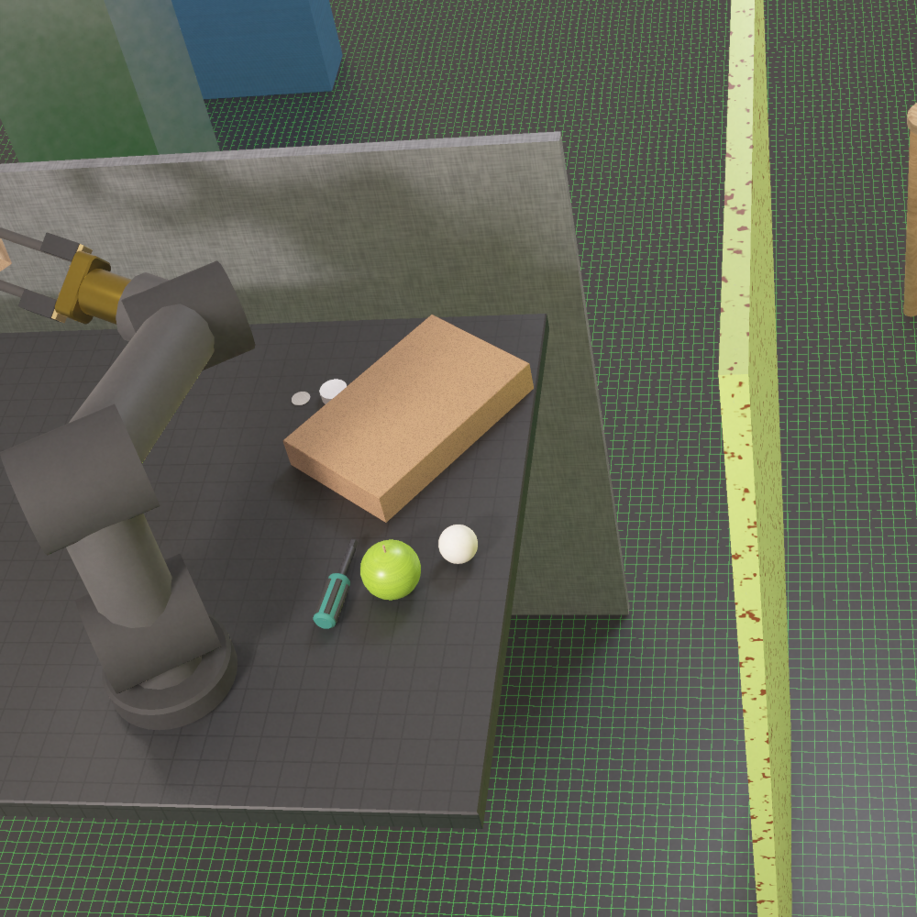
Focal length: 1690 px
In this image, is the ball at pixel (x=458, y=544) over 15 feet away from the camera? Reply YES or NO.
NO
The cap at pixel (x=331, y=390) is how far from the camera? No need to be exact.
7 feet
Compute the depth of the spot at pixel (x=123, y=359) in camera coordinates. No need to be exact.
6 feet
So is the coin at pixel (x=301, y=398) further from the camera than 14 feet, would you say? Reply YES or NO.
NO
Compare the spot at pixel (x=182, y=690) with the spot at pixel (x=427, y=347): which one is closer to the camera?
the spot at pixel (x=182, y=690)
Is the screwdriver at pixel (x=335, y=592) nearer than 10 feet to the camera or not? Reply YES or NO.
YES
